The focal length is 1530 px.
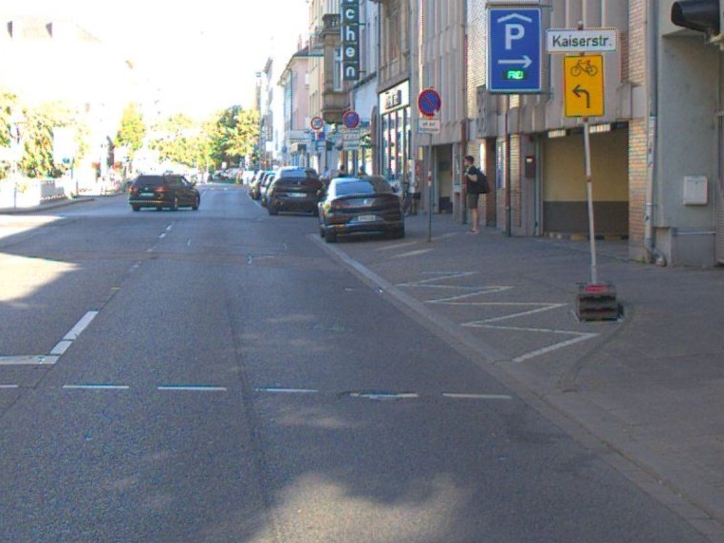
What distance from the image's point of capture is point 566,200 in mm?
34083

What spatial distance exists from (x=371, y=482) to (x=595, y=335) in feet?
23.5

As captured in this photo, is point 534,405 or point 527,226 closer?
point 534,405

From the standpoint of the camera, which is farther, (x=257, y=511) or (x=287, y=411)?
(x=287, y=411)

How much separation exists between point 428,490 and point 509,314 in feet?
30.6

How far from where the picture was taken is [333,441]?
9.06 metres

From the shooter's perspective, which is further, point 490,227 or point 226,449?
point 490,227

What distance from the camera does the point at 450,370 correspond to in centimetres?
1262

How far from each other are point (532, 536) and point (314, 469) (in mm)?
1640

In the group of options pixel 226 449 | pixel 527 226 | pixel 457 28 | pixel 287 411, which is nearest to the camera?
pixel 226 449

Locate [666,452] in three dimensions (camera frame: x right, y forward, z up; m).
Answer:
(1.73, 8.96, -0.98)

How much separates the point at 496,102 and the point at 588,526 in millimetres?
29718

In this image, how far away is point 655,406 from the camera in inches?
413

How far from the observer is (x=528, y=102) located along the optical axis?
32.3 metres

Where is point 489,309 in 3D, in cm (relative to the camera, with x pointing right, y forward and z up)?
(145, 1775, -41)

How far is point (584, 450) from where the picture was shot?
9125mm

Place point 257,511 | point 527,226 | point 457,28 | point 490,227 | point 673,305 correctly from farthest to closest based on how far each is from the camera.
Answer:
1. point 457,28
2. point 490,227
3. point 527,226
4. point 673,305
5. point 257,511

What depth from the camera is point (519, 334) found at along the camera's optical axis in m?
15.1

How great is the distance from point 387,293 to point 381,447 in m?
12.2

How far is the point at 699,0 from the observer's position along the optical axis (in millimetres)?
8790

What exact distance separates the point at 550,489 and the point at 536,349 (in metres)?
5.96

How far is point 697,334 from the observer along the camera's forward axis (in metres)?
13.7

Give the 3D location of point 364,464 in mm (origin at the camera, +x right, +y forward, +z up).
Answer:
(13, 8307, -985)
